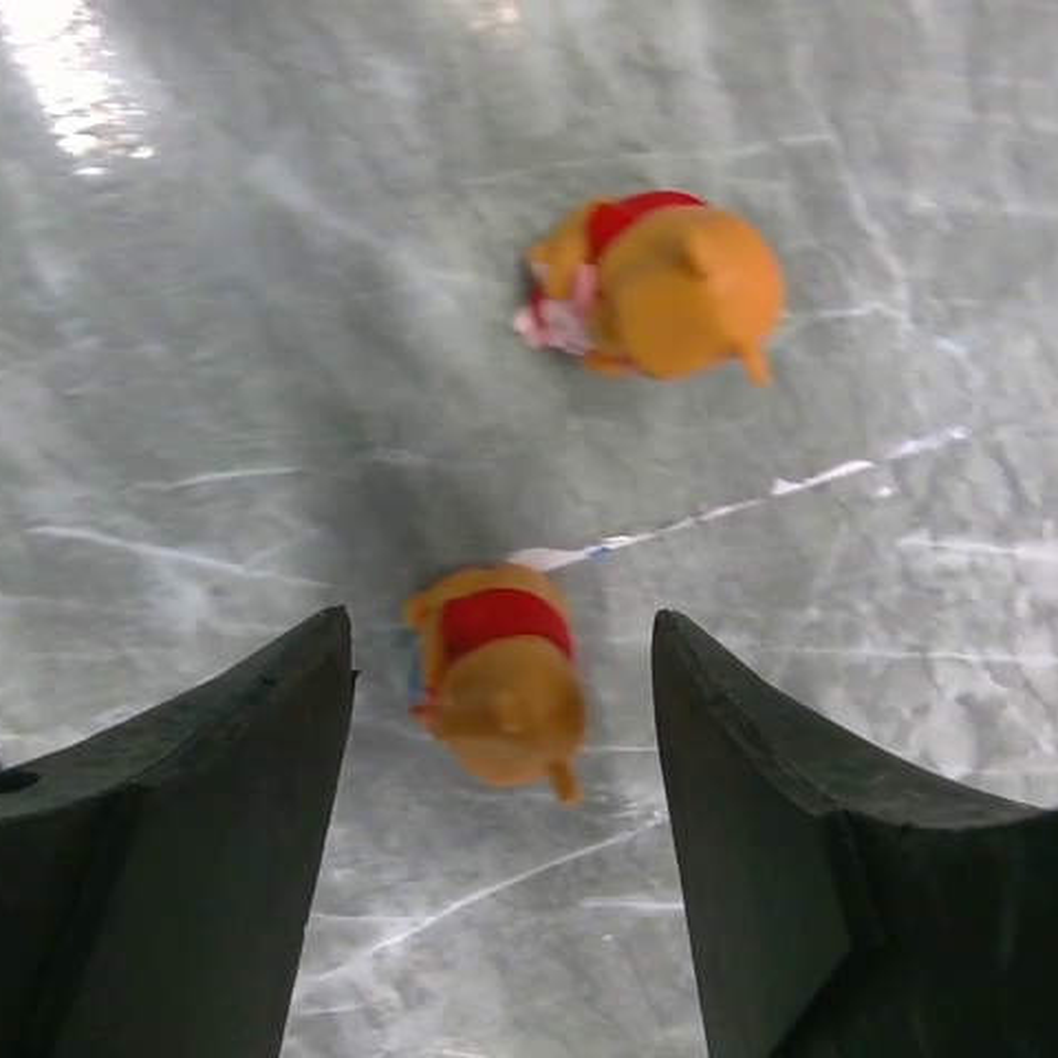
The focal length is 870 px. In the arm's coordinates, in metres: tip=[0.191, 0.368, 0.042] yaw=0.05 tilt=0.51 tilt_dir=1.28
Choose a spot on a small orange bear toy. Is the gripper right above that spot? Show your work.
Small orange bear toy: at (501, 704)
Spot straight below the gripper: (500, 633)
Offset right in the image ≈ -0.002 m
Offset up in the image ≈ -0.004 m
Image right, in the arm's axes = (cos(yaw), sin(yaw)) = (cos(0.05), sin(0.05)) = (0.999, 0.050)
Image up, in the arm's axes = (-sin(yaw), cos(yaw)) = (-0.050, 0.999)
Move = offset right * image right + offset up * image up = -0.002 * (0.999, 0.050) + (-0.004) * (-0.050, 0.999) = (-0.002, -0.004) m
New position = tip + move = (0.191, 0.368) + (-0.002, -0.004) = (0.189, 0.364) m
Distance to move = sqrt((-0.002)^2 + (-0.004)^2) = 0.004 m
Lined up (within 0.02 m)? 0.004 < 0.02, so yes
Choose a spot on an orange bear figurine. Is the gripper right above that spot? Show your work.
Orange bear figurine: at (657, 285)
Spot straight below the gripper: (500, 633)
Offset right in the image ≈ 0.021 m
Offset up in the image ≈ 0.059 m
Image right, in the arm's axes = (cos(yaw), sin(yaw)) = (cos(0.05), sin(0.05)) = (0.999, 0.050)
Image up, in the arm's axes = (-sin(yaw), cos(yaw)) = (-0.050, 0.999)
Move = offset right * image right + offset up * image up = 0.021 * (0.999, 0.050) + 0.059 * (-0.050, 0.999) = (0.018, 0.060) m
New position = tip + move = (0.191, 0.368) + (0.018, 0.060) = (0.209, 0.428) m
Distance to move = sqrt(0.018^2 + 0.060^2) = 0.063 m
Lined up (within 0.02 m)? 0.063 >= 0.02, so no
